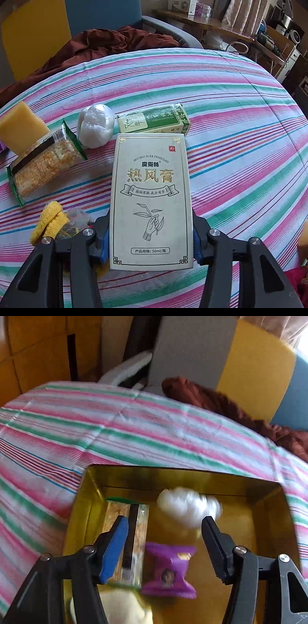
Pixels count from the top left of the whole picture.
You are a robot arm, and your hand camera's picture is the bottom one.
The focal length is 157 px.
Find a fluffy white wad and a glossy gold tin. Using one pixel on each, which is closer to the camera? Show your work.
Fluffy white wad: pixel (188, 505), depth ≈ 16.7 cm
Glossy gold tin: pixel (271, 503), depth ≈ 20.5 cm
Compare the depths: 16.7 < 20.5
Closer to the camera: fluffy white wad
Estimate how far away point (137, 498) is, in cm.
20.3
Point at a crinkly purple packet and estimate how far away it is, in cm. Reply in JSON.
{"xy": [169, 572], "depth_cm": 13.2}
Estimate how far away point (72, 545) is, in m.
0.128
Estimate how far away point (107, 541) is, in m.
0.080
